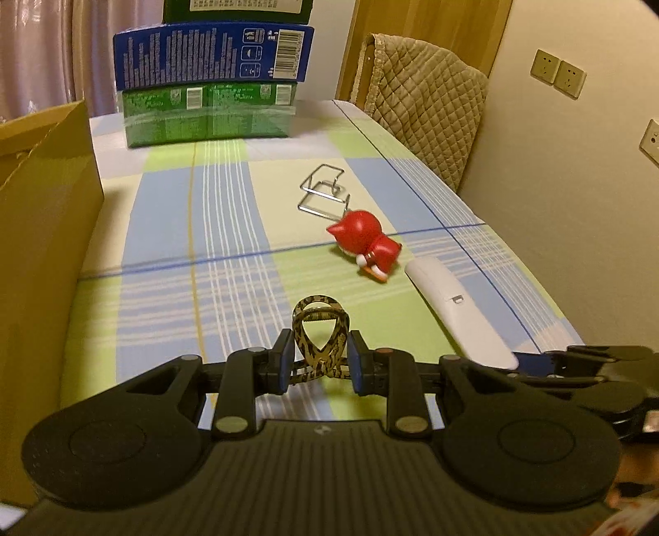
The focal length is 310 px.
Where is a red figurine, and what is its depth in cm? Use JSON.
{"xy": [360, 237], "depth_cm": 27.8}
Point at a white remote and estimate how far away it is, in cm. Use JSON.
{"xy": [438, 285], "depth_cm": 26.9}
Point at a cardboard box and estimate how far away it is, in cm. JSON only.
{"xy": [163, 55], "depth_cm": 30.2}
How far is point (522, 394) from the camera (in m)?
0.062
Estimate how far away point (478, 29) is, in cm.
60.4
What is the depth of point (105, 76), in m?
0.911
